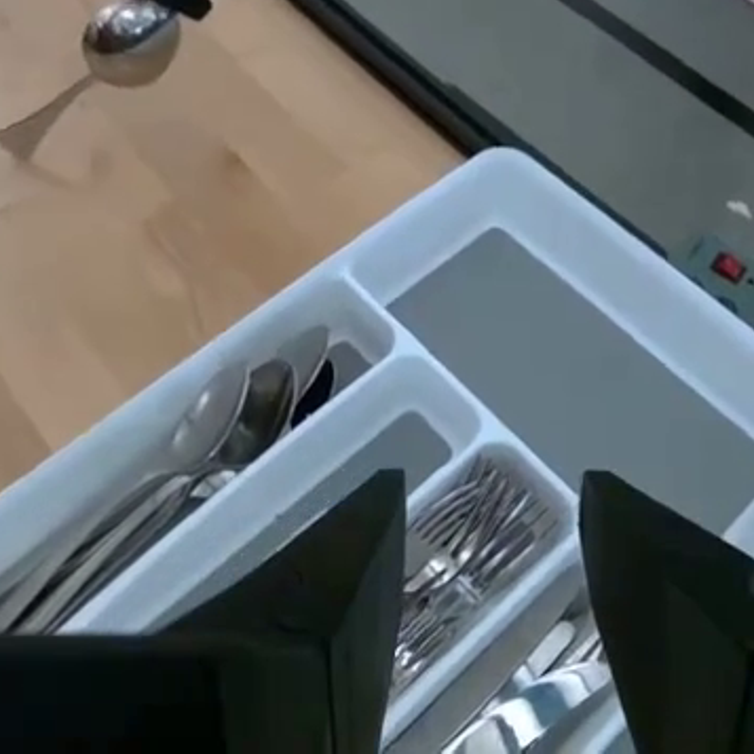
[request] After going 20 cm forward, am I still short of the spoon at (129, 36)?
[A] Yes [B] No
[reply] [A] Yes
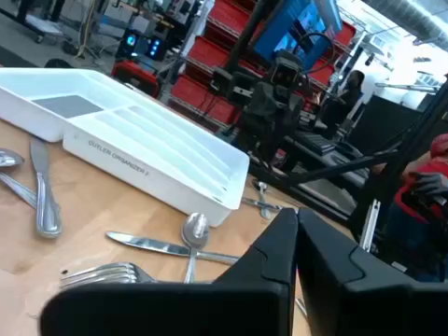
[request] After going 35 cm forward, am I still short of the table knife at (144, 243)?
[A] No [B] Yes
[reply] [A] No
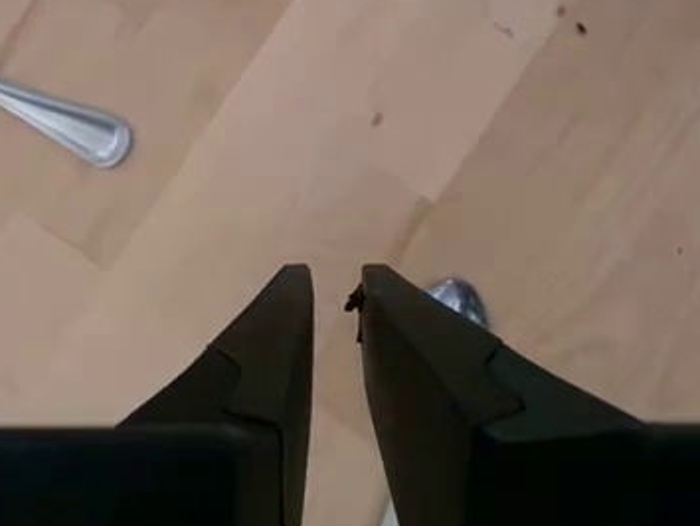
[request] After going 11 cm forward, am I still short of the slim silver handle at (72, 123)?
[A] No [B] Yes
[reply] [B] Yes
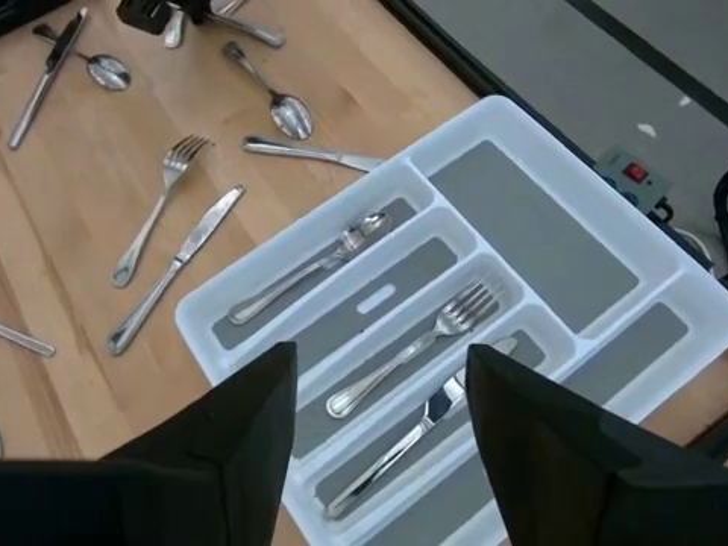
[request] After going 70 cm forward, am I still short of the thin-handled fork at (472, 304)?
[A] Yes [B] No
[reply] [B] No
